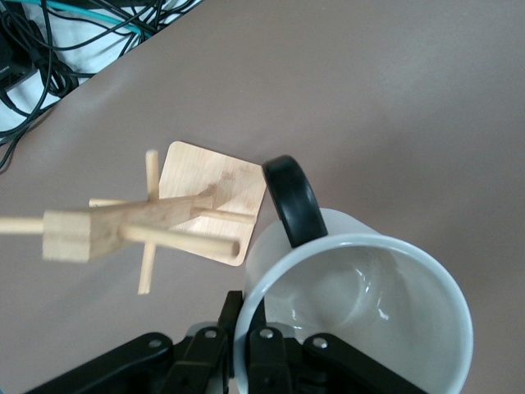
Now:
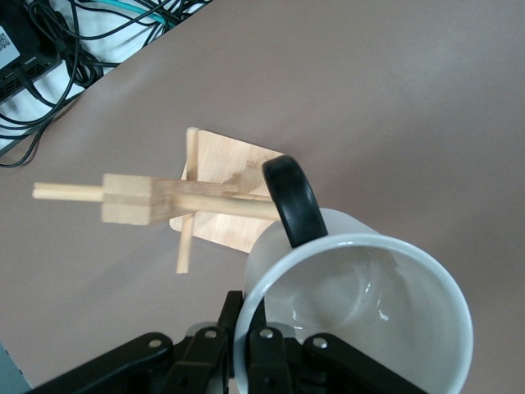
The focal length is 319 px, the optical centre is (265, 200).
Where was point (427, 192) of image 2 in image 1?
[400, 203]
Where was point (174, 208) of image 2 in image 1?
[121, 238]
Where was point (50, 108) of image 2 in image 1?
[25, 118]
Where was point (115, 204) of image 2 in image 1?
[55, 240]
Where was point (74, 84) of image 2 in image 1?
[48, 95]
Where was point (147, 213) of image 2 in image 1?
[88, 249]
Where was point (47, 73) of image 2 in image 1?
[21, 82]
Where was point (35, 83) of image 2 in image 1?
[9, 92]
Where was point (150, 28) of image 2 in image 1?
[126, 38]
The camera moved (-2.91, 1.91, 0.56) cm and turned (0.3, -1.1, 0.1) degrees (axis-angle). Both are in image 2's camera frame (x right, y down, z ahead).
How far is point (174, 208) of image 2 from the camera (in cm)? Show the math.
Same point in image 1: (121, 238)
Lens distortion: small
Without the rotation = (121, 238) rotated by (-0.3, 1.1, -0.1) degrees = (128, 240)
Shift in x = 128 - 174 = -46 px
Pixels from centre = 128 - 265 = -137 px
Depth = (focal length * move right - pixels from centre * move ahead) / shift = (319 * (-2.91) - (-137) * 0.56) / (-46) = (-928.29 - (-76.72)) / (-46) = -851.57 / (-46) = 18.5 cm
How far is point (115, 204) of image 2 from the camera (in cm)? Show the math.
Same point in image 1: (55, 240)
Lens distortion: small
Without the rotation = (55, 240) rotated by (-0.3, 1.1, -0.1) degrees = (64, 242)
Shift in x = 64 - 115 = -51 px
Pixels from centre = 64 - 265 = -201 px
Depth = (focal length * move right - pixels from centre * move ahead) / shift = (319 * (-2.91) - (-201) * 0.56) / (-51) = (-928.29 - (-112.56)) / (-51) = -815.73 / (-51) = 16.0 cm
